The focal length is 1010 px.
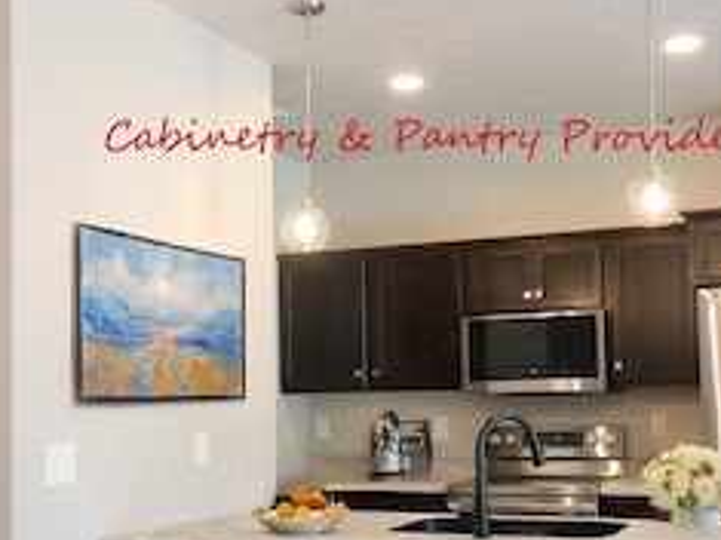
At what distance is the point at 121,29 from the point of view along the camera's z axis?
3.53 meters

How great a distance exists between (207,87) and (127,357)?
1.14 meters

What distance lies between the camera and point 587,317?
490 centimetres

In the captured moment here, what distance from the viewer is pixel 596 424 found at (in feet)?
16.7

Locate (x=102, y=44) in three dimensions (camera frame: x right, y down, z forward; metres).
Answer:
(-0.80, -0.70, 3.44)

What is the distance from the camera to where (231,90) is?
4.08 m

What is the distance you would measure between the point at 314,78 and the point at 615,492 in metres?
2.26

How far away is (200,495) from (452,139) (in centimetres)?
264

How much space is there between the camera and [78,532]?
311 centimetres

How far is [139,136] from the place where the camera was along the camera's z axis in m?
3.56

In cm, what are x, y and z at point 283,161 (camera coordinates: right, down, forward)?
(-41, -60, 597)

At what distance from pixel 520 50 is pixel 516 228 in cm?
153

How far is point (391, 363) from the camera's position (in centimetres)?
535

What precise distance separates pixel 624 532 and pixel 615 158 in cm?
293

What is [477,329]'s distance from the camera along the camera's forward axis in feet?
16.9

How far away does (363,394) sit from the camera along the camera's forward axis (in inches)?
222

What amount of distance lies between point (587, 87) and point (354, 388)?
6.51ft

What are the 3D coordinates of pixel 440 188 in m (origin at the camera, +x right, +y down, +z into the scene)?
(0.46, -0.44, 5.73)
